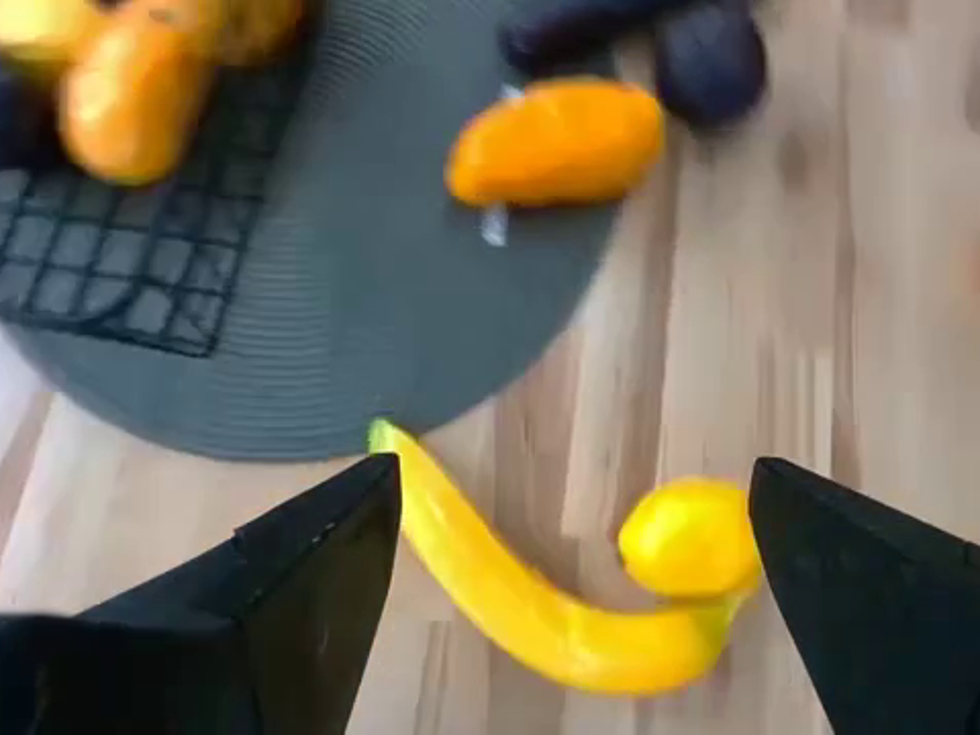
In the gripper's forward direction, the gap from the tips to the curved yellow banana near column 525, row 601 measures fourteen centimetres.
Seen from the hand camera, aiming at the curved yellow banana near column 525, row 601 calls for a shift down.
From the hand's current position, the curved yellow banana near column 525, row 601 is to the left.
